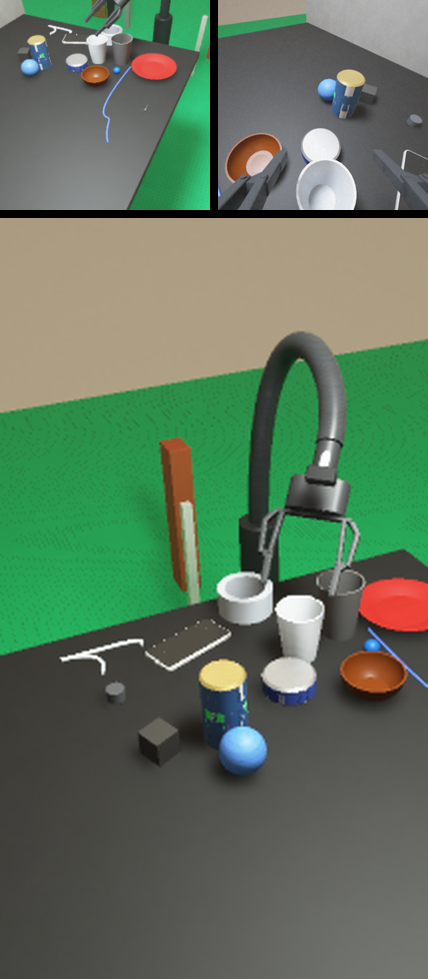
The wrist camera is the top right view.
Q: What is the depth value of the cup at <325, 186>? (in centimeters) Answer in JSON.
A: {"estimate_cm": 25.6}
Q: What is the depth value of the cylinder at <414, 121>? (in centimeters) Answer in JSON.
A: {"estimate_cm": 36.3}
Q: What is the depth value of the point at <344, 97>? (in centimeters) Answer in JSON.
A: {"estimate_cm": 31.8}
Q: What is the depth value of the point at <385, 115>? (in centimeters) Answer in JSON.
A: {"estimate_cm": 39.9}
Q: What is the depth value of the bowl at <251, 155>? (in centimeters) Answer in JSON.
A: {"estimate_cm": 28.6}
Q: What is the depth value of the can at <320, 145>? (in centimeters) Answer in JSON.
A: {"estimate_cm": 28.1}
